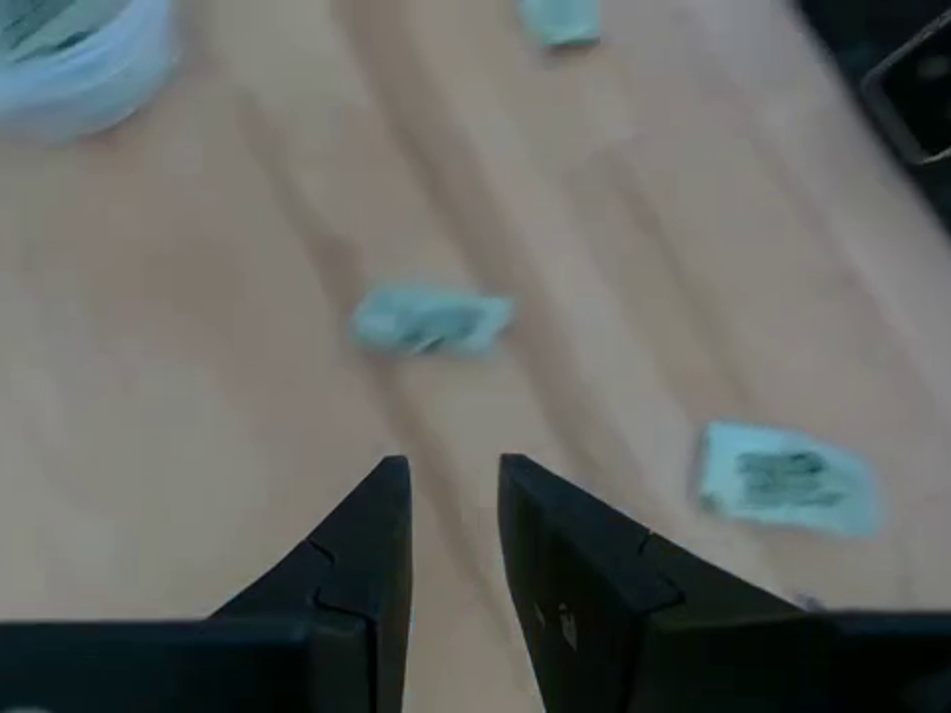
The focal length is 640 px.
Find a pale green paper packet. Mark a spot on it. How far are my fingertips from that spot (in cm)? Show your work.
Where the fingertips would meet: pixel (449, 475), depth ≈ 11.0 cm
Pale green paper packet: pixel (783, 478), depth ≈ 21.6 cm
Ahead = object depth − fingertip depth = 21.6 − 11.0 = 10.6 cm
Right of the fingertips ≈ 12.4 cm
Down from the fingertips ≈ 2.0 cm
Straight-line distance = √(ahead² + right² + down²) = √(10.6² + 12.4² + 2.0²) = 16.4 cm
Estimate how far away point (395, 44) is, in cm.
25.0
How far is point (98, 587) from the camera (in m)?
0.195
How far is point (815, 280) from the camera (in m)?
0.241
